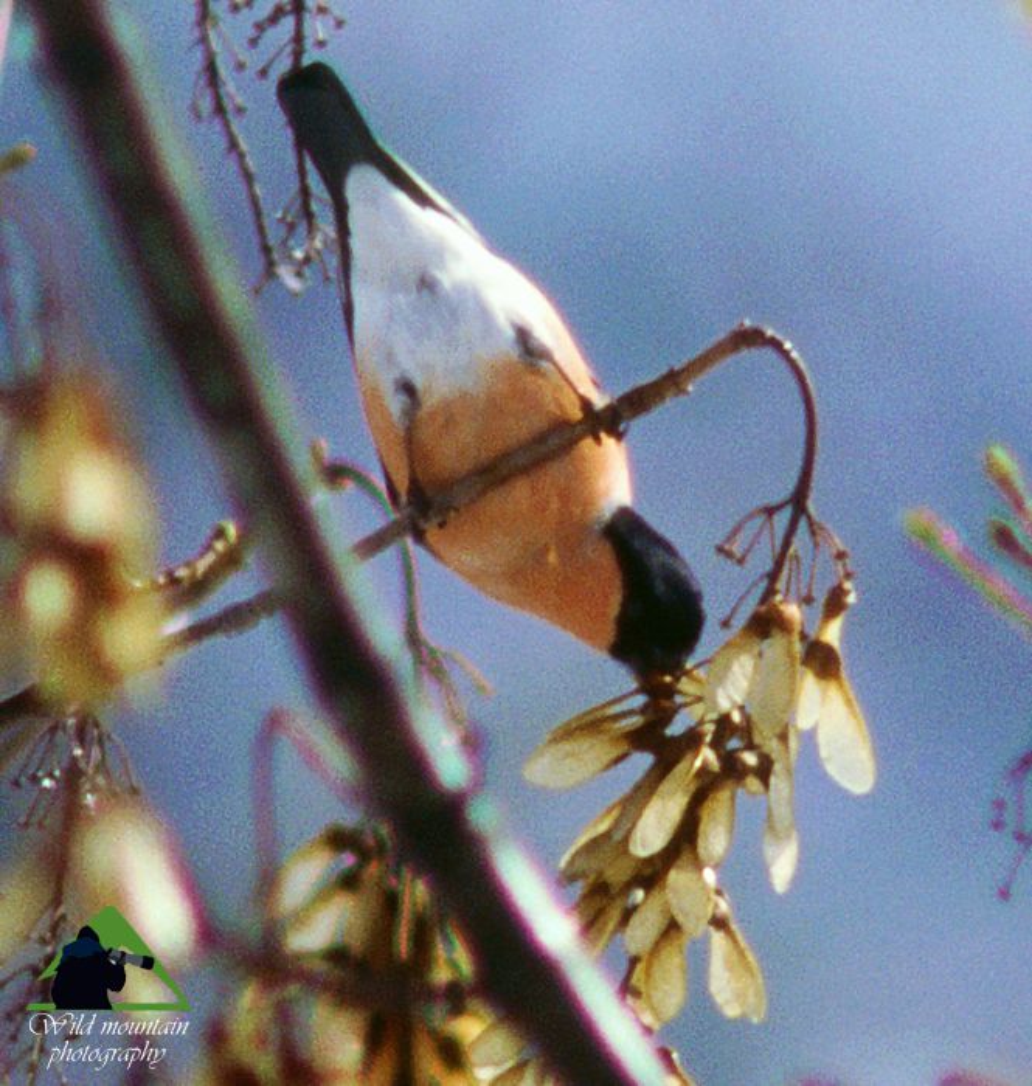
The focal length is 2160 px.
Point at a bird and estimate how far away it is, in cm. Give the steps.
Location: (486, 402)
Endpoints: (290, 72), (654, 677)
Apparent span = √((654 − 290)² + (677 − 72)²) = 706 px
Physical span ≈ 15.0 cm
Depth = focal length × physical span ÷ apparent span = 2160 × 15.0 ÷ 706 = 45.9 cm
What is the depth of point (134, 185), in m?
0.183
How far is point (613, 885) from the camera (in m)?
0.280
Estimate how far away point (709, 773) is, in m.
0.289
